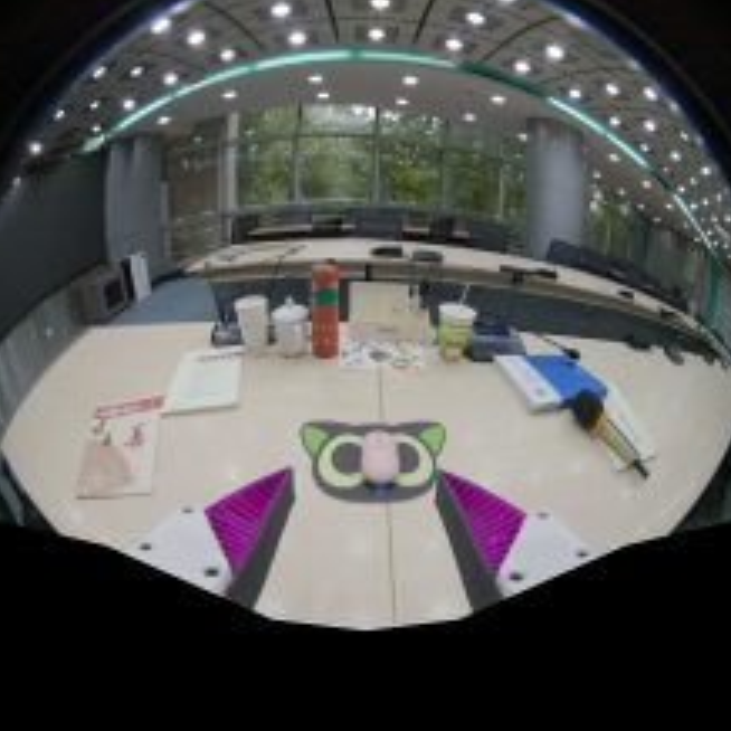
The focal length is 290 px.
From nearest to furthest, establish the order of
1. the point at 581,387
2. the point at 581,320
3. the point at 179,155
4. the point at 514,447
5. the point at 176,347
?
the point at 514,447, the point at 581,387, the point at 176,347, the point at 581,320, the point at 179,155

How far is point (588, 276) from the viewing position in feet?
7.634

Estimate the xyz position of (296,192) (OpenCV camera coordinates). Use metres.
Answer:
(-1.219, -3.059, 4.452)

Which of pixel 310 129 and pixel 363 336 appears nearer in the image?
pixel 363 336

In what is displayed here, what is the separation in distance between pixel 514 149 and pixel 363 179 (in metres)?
3.207

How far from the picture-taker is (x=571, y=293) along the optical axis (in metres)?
1.801

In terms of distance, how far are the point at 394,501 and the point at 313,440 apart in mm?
174

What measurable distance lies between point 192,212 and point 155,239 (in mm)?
852

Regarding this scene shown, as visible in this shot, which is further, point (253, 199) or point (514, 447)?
point (253, 199)

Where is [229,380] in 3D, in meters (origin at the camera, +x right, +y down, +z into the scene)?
(-0.302, 0.033, 0.604)

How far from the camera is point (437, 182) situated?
14.937 feet

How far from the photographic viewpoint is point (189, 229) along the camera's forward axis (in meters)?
4.303

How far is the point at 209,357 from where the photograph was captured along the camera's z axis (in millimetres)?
685

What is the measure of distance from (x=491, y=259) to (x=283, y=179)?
4.098 meters

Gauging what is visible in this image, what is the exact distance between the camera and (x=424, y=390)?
2.031 feet

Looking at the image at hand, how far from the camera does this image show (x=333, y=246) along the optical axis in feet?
7.059

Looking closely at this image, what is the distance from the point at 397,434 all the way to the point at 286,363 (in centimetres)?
33.1

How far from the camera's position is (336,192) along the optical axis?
14.947ft

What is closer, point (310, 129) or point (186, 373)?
point (186, 373)

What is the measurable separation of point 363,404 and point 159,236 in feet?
18.381

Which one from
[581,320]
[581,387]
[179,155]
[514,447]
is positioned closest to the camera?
[514,447]

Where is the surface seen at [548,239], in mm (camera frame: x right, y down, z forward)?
(2581, -1775, 3261)

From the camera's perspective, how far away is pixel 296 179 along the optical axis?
4.294 m
